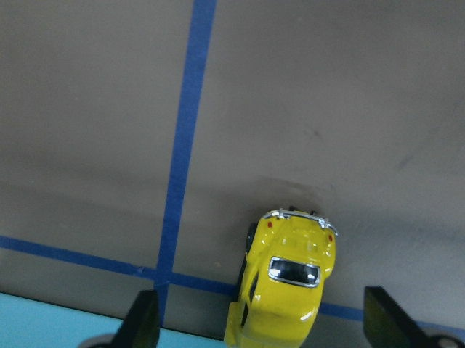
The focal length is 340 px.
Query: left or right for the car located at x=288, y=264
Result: Pretty sure it's right.
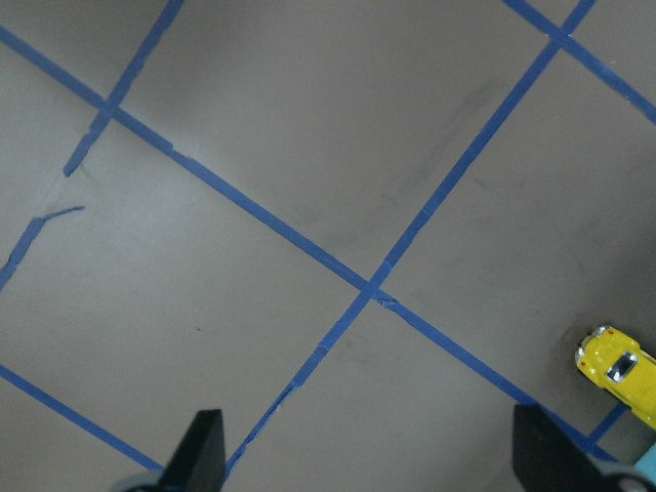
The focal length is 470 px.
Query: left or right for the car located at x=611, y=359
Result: Pretty sure it's right.
